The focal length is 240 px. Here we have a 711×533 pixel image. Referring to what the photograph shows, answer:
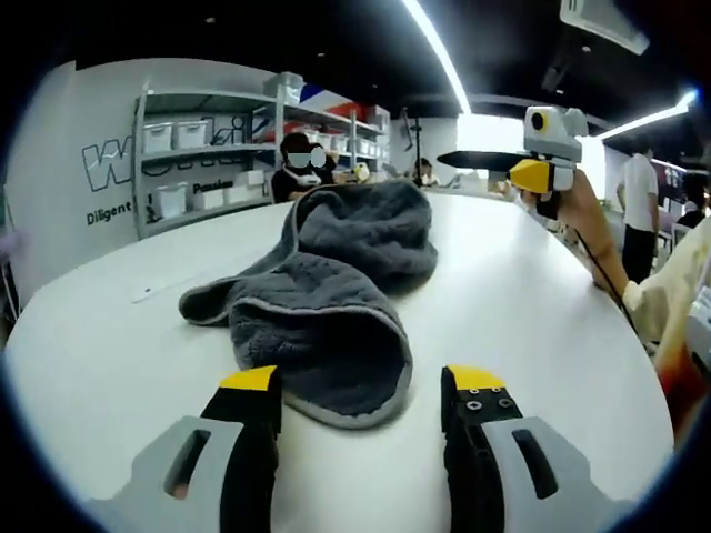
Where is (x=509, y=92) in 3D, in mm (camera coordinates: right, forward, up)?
(3142, 3167, 3635)

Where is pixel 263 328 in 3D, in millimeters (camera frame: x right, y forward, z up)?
(-63, 143, -41)

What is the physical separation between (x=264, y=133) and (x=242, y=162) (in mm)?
506

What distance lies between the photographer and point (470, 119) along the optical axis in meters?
4.815

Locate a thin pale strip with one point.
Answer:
[149,292]

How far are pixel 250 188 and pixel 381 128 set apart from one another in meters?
3.552

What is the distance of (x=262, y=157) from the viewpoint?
8.853 feet

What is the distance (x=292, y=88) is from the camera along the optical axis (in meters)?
2.145

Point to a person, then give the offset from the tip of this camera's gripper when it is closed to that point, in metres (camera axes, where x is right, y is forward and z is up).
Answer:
(294,168), offset (-0.453, 1.395, 0.738)

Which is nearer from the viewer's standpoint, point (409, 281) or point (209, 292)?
point (209, 292)

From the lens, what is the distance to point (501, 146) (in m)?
4.592

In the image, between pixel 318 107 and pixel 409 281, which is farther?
pixel 318 107

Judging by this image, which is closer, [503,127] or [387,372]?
[387,372]

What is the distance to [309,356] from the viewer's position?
0.440 feet

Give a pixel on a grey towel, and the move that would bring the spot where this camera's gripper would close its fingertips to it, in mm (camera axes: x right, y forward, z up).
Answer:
(322,289), offset (-23, 40, 34)

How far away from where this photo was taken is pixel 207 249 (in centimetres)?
41.0

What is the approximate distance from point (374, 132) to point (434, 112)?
2297 mm

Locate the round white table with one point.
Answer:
[111, 356]

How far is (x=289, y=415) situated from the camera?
0.106m

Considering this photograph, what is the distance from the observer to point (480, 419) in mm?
65

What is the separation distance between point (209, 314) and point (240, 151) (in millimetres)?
2726
